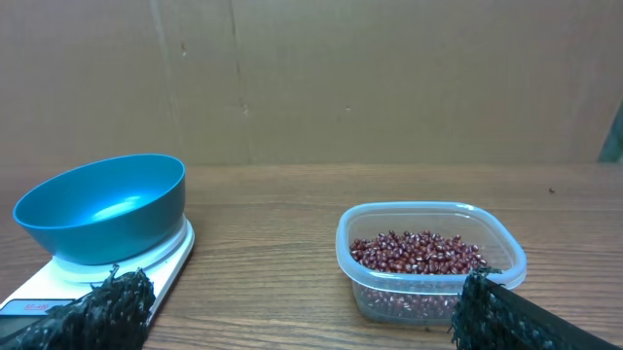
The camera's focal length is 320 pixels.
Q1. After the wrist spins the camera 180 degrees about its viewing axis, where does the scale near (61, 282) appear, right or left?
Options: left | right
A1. right

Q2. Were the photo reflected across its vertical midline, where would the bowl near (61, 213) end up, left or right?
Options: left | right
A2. right

